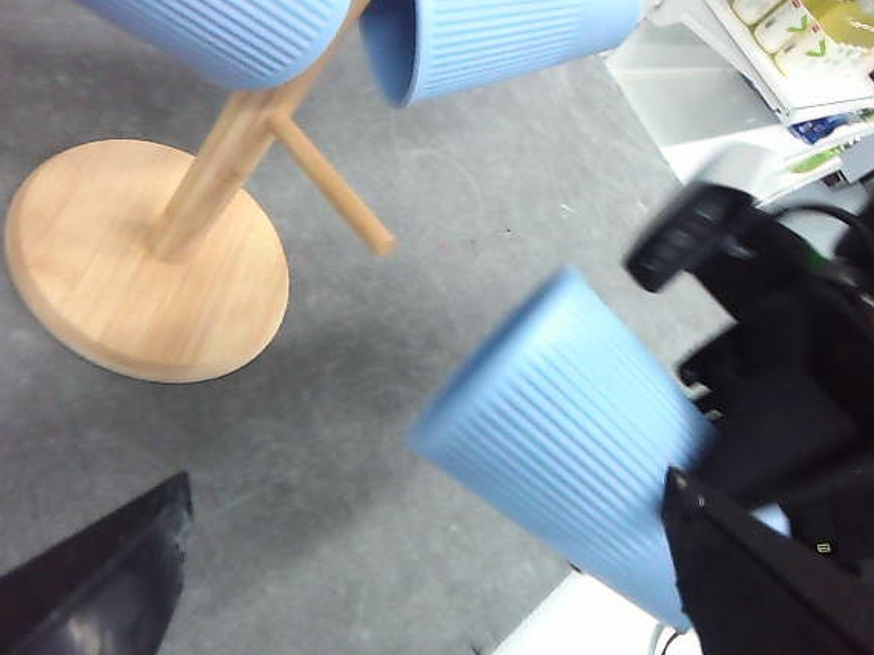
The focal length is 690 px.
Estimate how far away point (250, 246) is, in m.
0.425
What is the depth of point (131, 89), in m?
0.443
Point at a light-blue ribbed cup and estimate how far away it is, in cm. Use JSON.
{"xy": [565, 425], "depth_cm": 20.5}
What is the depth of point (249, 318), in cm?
40.2
